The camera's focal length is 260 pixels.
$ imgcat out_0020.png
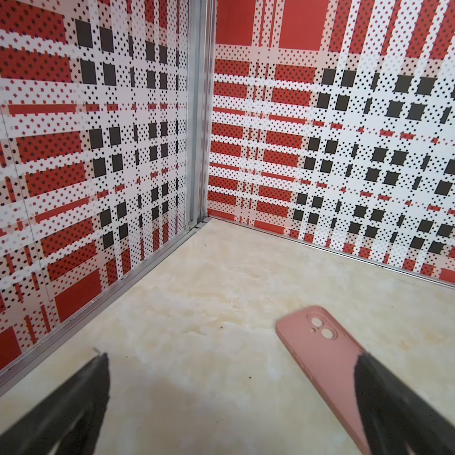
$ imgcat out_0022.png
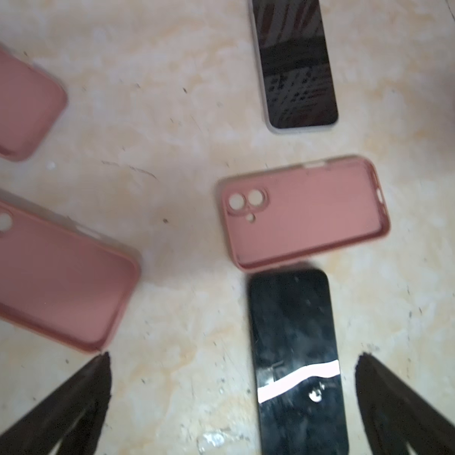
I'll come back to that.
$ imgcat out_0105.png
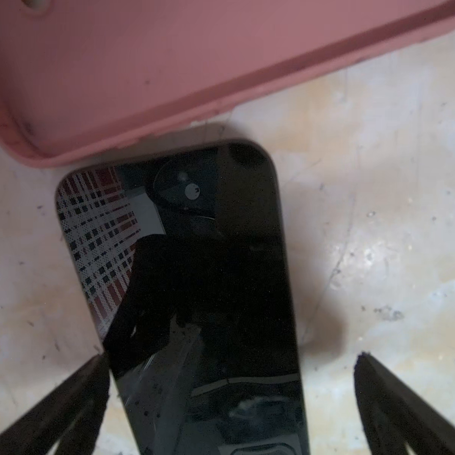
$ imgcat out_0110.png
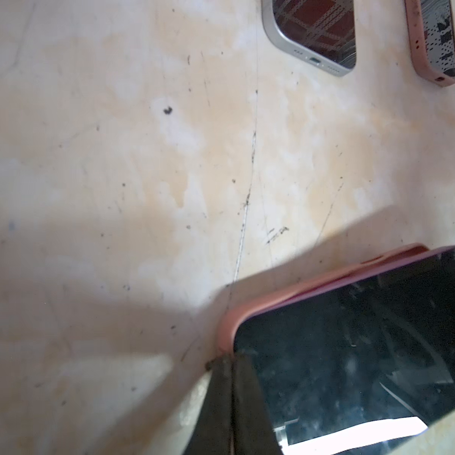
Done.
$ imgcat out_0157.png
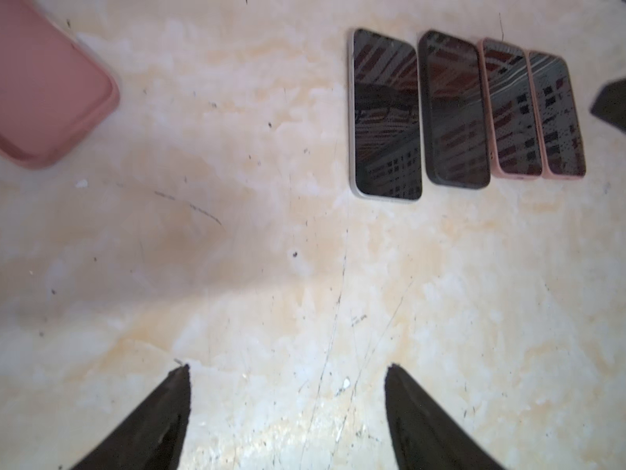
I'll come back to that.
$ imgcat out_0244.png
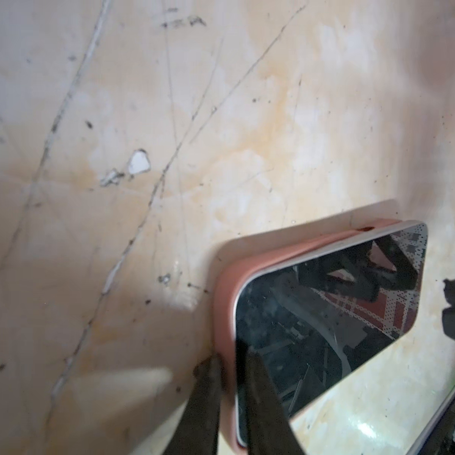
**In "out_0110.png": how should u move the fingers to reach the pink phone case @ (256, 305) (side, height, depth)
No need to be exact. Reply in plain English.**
To get to the pink phone case @ (256, 305): 1 cm to the right, 1 cm up and 2 cm forward.

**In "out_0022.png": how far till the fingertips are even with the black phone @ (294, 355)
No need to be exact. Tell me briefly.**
The black phone @ (294, 355) is 9 cm ahead.

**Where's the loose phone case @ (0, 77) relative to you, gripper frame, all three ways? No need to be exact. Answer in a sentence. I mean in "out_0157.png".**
Travel 17 cm to the left, 9 cm up and 12 cm forward.

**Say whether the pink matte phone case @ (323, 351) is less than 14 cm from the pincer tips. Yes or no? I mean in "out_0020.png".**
no

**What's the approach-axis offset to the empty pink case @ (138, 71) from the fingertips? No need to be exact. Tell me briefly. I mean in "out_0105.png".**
Roughly 3 cm ahead of the tips.

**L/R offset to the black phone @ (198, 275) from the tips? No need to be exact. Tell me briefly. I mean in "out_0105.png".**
1 cm to the left.

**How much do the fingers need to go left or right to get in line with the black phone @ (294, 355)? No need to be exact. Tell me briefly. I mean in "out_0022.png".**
Around 5 cm to the right.

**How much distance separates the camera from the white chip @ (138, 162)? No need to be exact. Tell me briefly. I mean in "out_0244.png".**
8 cm.

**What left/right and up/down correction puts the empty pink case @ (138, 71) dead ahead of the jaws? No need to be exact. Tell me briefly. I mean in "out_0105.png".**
3 cm to the left and 9 cm up, roughly.

